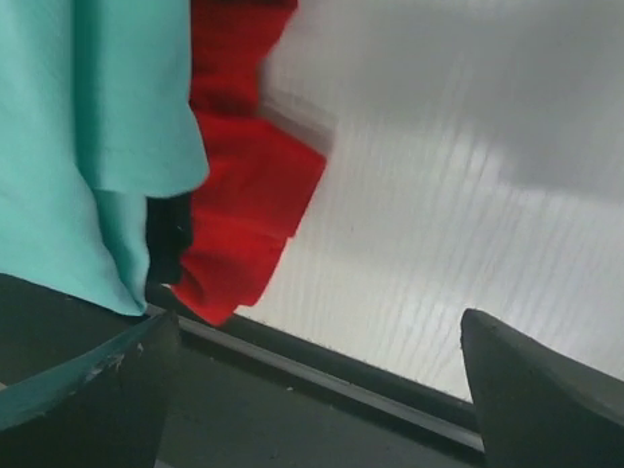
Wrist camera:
does pixel column 623, row 41 exceed 200 mm in distance from the camera
(Y/N)
N
Pixel column 141, row 214 — depth? No need to be exact.
around 170 mm
Where along the depth axis is pixel column 499, row 202, counting from the camera? No need to be exact.
around 188 mm
Pixel column 457, row 180 or pixel column 514, row 45, farther from camera?
pixel column 457, row 180
Give me the range from the camera to pixel column 402, row 143. No need to be exact.
around 192 mm
Tell me the distance from the viewpoint to pixel column 577, row 353. No need to be exact.
around 203 mm
